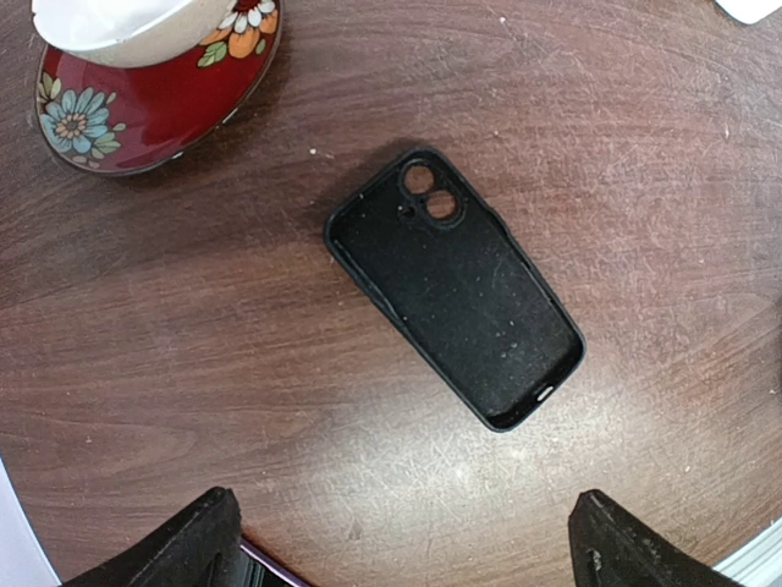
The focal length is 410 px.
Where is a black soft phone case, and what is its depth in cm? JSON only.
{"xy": [455, 281], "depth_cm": 21.3}
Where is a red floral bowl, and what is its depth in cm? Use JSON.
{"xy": [113, 121], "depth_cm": 17.4}
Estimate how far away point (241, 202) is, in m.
0.198
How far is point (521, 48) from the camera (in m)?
0.209
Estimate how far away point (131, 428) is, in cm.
19.9
